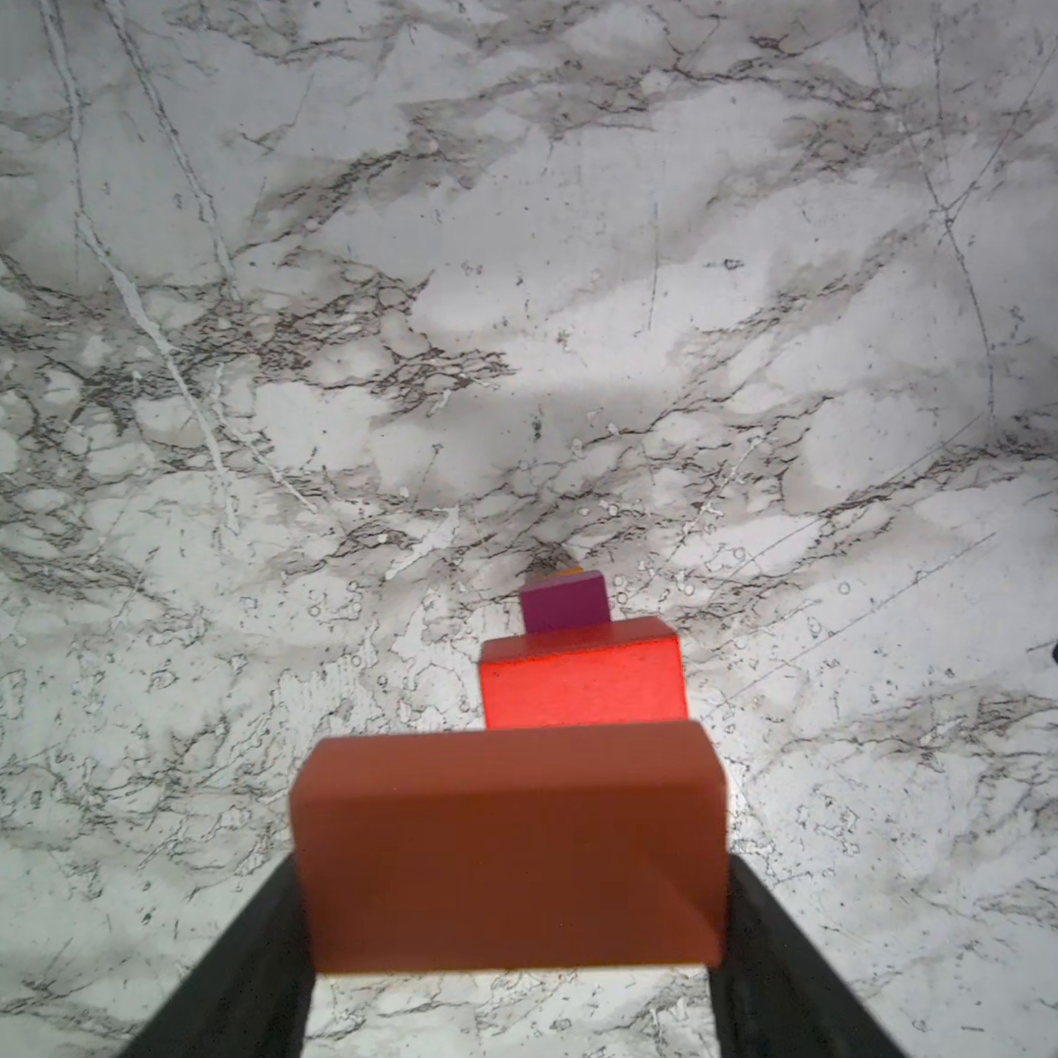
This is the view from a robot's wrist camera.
**How much does the wider red-orange slab located at (481, 849) measure along its longest side (centimeters)?**
Looks like 6 cm.

